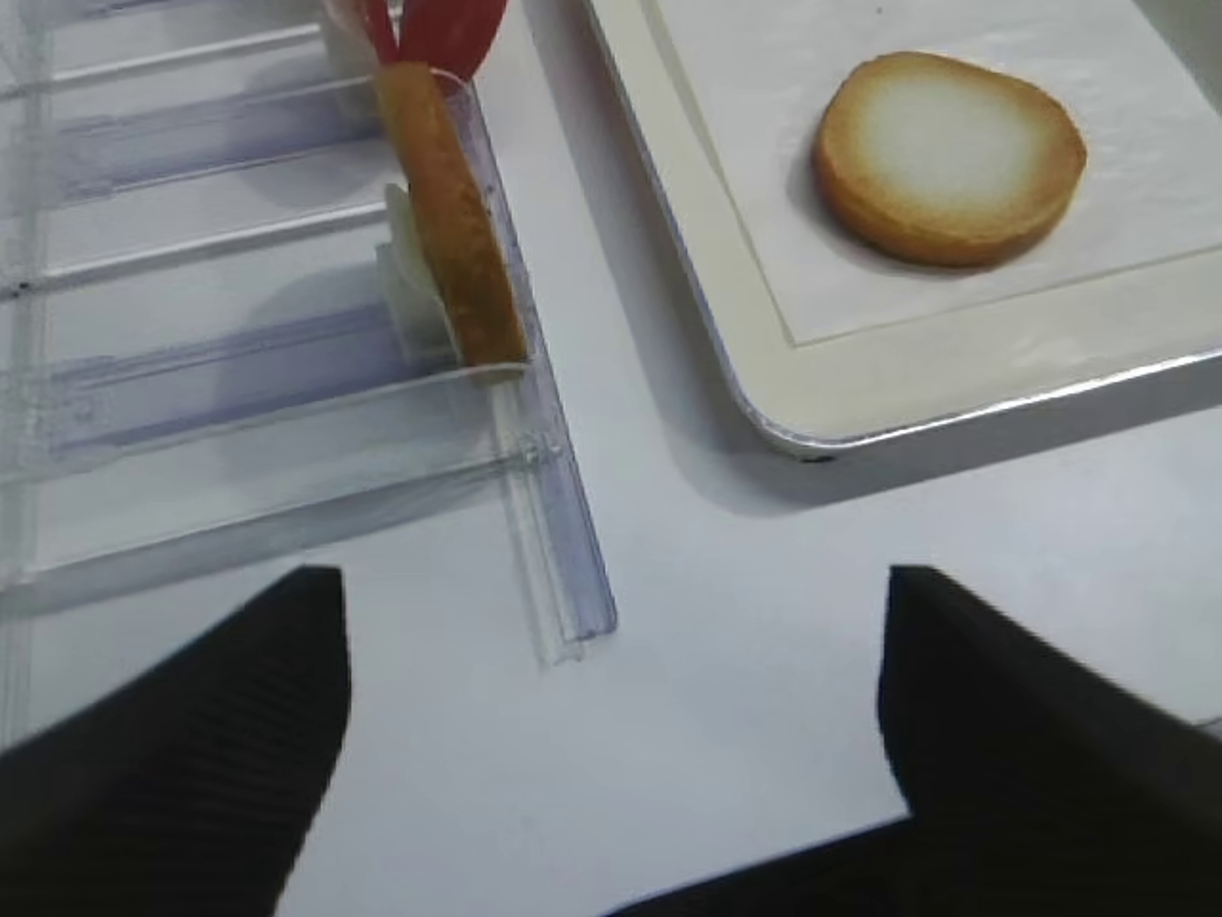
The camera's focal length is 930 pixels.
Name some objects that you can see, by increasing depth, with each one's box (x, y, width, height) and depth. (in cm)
1. brown toast slice: [376, 63, 151, 304], 24.7 cm
2. white tray: [588, 0, 634, 457], 31.7 cm
3. round bread bun: [813, 52, 275, 215], 34.7 cm
4. white paper sheet: [657, 0, 565, 344], 39.2 cm

